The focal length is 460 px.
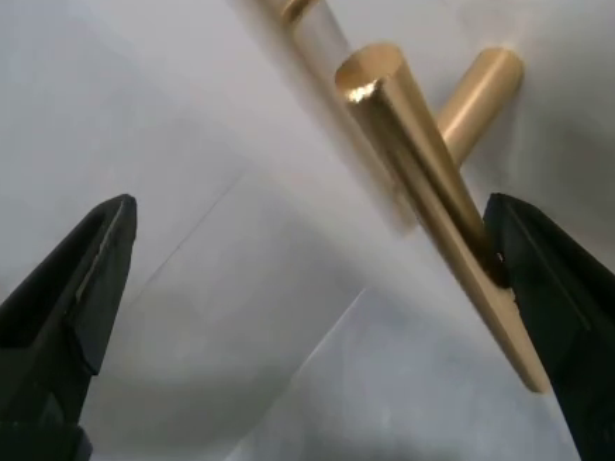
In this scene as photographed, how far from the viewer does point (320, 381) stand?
822mm

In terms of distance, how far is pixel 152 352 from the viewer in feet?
2.110

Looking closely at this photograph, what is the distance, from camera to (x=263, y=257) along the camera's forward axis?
68.6 cm

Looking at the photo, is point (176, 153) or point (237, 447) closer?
point (176, 153)

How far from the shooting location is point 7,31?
380 millimetres

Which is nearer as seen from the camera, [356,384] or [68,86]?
[68,86]

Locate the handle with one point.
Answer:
(435,210)

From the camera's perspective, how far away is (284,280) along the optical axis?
0.730 meters

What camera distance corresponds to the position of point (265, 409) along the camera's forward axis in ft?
2.743

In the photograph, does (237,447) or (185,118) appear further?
(237,447)

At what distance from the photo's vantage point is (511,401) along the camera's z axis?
0.654m

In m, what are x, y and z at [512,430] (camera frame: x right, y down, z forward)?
(0.271, 0.266, 0.634)

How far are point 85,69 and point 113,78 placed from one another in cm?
2.6

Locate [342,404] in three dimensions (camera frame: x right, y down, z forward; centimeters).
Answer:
(5.7, 28.9, 78.0)

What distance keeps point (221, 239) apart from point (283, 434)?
39.3 cm

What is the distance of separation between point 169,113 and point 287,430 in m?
0.581

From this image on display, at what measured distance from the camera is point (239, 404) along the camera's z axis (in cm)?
79.3

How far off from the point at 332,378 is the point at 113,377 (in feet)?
1.206
